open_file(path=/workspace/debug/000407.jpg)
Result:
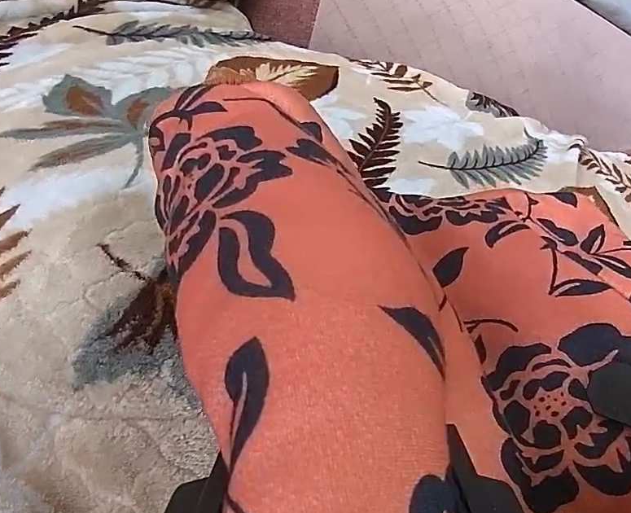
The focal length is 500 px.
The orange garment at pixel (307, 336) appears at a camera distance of 0.092 meters.
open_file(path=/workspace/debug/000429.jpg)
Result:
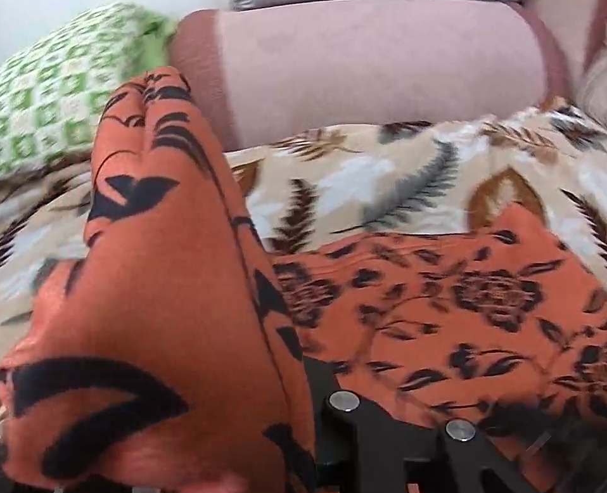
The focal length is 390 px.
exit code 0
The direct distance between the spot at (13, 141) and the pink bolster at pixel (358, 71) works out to 0.556 meters.
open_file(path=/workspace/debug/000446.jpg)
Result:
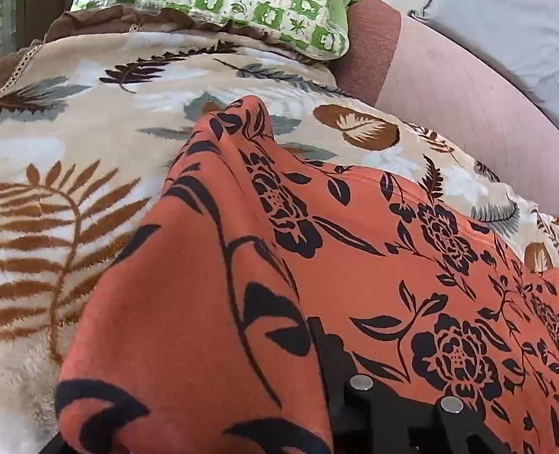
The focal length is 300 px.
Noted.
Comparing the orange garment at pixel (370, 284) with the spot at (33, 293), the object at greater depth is the orange garment at pixel (370, 284).
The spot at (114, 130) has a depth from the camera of 0.221 meters.
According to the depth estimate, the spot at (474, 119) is 0.493 meters from the camera.
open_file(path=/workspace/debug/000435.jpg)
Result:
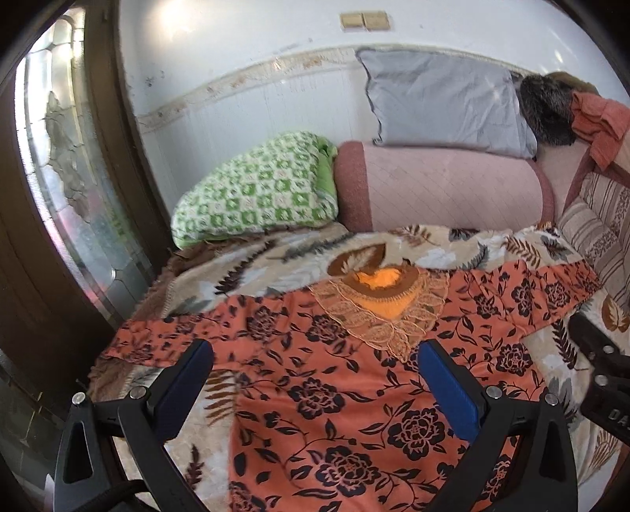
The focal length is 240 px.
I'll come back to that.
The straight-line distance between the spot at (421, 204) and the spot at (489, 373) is 0.485 meters.
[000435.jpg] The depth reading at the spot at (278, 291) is 0.503 meters.
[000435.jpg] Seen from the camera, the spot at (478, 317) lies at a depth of 0.358 meters.
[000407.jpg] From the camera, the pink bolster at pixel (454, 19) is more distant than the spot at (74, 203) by 0.353 meters.
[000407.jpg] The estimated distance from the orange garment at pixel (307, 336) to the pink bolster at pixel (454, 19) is 0.666 meters.
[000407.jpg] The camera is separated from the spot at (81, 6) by 0.444 meters.
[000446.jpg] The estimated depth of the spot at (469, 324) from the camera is 0.165 meters.
